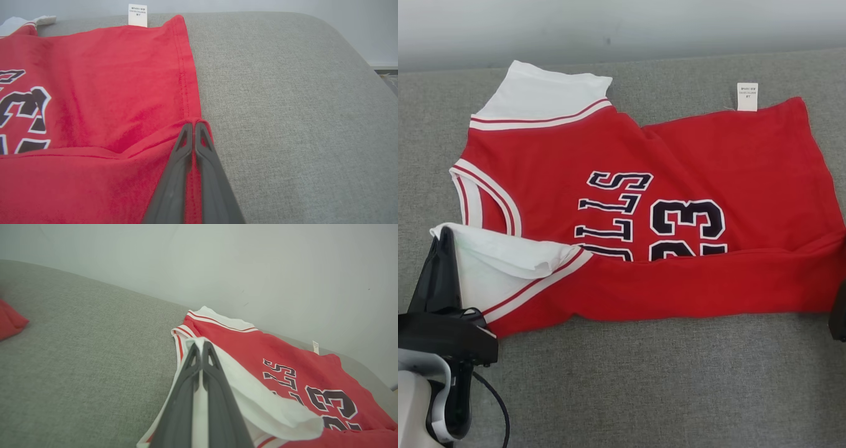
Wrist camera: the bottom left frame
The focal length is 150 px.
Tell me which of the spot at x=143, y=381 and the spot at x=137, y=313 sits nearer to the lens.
spot at x=143, y=381
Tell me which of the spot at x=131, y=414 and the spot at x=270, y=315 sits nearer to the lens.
spot at x=131, y=414
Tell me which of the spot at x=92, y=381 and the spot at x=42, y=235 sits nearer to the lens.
spot at x=92, y=381
